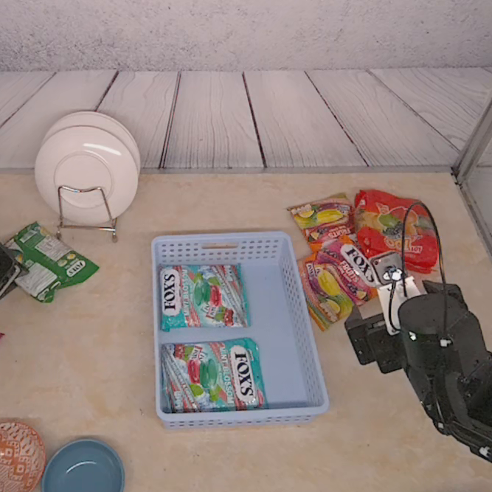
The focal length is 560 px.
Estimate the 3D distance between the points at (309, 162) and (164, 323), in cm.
53.3
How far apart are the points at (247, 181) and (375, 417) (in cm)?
54.5
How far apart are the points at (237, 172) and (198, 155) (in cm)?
9.6
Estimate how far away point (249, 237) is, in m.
1.018
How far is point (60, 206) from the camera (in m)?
1.074
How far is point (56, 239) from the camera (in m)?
1.100
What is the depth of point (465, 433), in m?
0.512
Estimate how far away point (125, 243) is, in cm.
111.2
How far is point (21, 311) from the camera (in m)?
1.024
